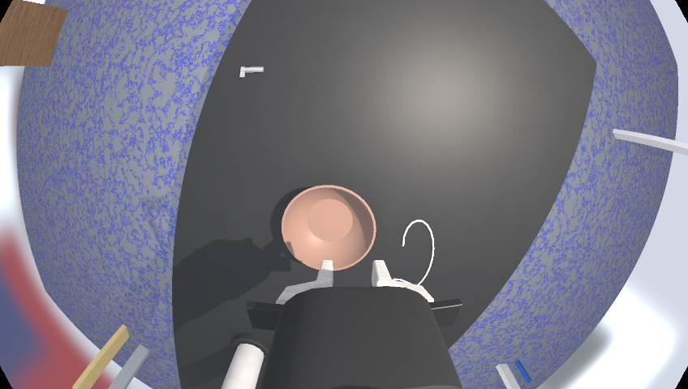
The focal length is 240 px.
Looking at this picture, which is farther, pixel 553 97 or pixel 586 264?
pixel 586 264

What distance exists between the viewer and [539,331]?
1.547m

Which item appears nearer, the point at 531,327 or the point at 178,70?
the point at 178,70

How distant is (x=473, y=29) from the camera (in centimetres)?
26.4

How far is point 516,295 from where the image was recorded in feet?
4.467

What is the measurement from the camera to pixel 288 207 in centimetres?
29.9

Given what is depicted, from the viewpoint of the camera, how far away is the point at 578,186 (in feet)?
3.687

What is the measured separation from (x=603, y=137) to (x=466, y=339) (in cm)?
193.7

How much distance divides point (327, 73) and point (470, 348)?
86.01 inches

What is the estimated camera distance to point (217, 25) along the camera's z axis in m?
0.877

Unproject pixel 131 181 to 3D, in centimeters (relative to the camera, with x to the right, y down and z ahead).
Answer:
(-135.2, -8.5, 110.0)

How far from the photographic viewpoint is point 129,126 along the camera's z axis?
1.002 meters

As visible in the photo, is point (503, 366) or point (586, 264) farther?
point (503, 366)

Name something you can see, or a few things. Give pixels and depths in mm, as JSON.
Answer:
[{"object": "bowl", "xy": [328, 227], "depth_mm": 346}, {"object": "hex key", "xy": [250, 70], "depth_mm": 279}]

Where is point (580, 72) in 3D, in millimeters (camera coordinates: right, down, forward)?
(479, -248, 266)

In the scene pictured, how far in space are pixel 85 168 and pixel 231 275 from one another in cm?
196.3

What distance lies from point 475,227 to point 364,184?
202 millimetres

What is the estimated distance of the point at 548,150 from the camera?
315 millimetres
